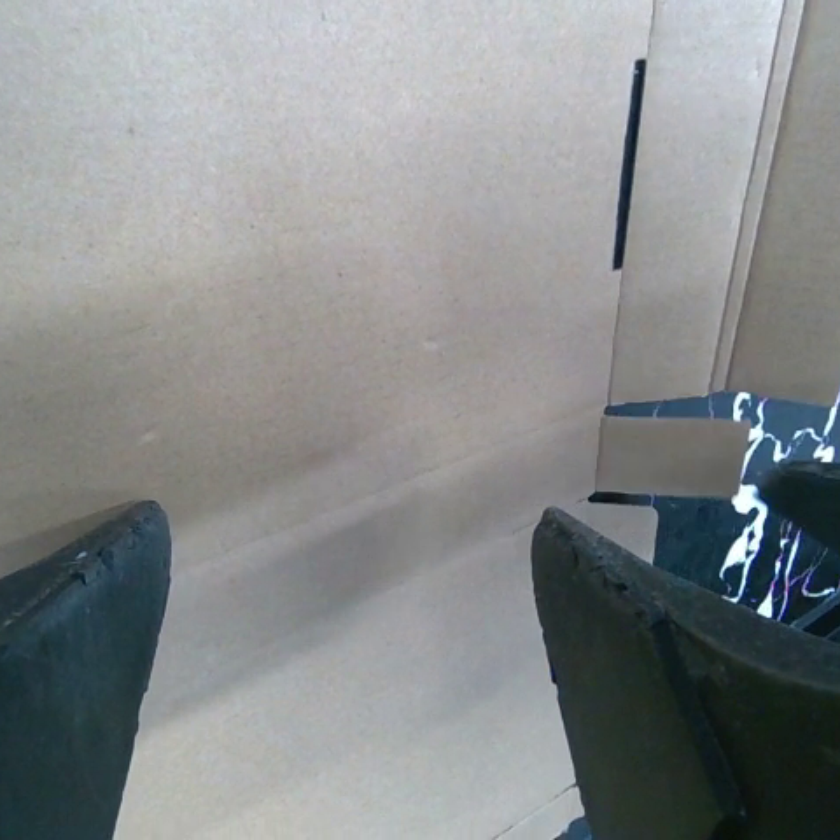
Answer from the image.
In the approach direction, what's the distance between the fingertips and the cardboard at [777, 193]? I need it in metres. A rough figure will do. -> 0.08 m
In which lateral direction, left or right, does the cardboard at [777, 193] sit relative to the gripper? -> right
